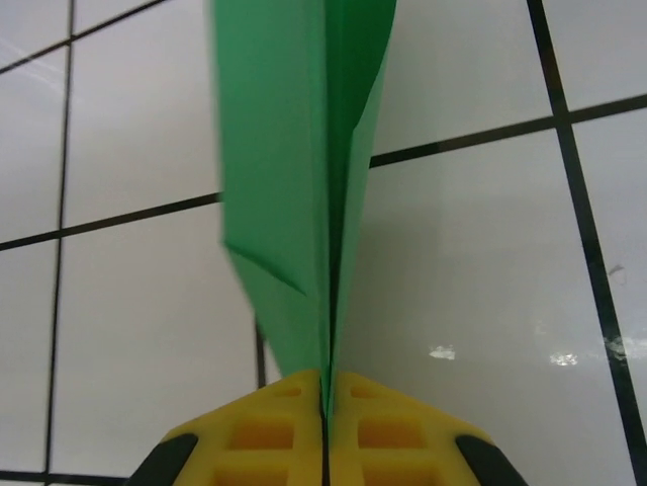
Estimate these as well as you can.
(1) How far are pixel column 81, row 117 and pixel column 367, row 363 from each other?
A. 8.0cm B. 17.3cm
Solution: B
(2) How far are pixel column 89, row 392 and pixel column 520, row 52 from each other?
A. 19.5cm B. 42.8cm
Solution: A
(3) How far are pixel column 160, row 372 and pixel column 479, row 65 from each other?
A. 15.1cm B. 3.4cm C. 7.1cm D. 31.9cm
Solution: A
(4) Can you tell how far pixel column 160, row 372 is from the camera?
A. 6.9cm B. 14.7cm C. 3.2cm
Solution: B
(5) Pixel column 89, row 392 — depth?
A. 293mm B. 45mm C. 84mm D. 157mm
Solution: D
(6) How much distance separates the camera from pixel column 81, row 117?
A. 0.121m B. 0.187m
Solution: B
